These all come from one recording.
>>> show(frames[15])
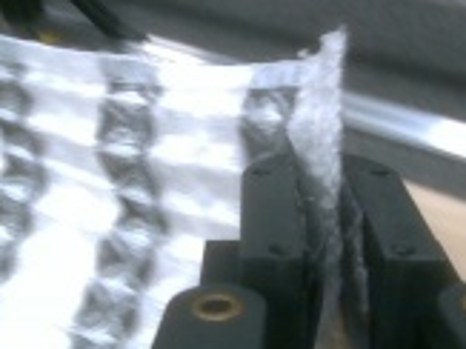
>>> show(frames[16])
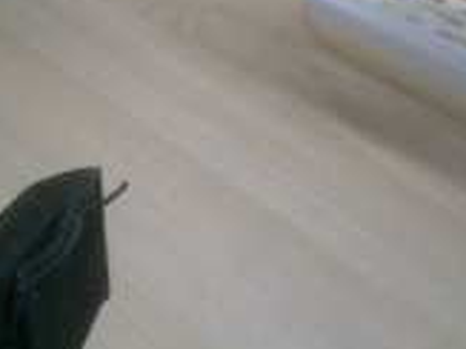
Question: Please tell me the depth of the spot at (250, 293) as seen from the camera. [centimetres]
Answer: 21.3 cm

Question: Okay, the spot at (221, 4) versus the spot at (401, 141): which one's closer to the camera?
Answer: the spot at (401, 141)

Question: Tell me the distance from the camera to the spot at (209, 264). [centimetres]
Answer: 22.2 cm

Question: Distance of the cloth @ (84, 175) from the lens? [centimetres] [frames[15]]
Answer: 13.9 cm

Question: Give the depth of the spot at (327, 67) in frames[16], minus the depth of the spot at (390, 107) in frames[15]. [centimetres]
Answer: -101.7 cm

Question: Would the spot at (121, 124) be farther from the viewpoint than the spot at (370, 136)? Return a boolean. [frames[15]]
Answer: false

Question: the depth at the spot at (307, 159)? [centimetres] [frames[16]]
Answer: 24.6 cm

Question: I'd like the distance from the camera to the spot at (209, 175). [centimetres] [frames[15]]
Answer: 12.2 cm

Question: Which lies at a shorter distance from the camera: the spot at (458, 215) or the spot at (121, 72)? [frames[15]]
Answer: the spot at (121, 72)

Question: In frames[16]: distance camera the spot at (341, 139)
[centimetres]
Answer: 25.0 cm

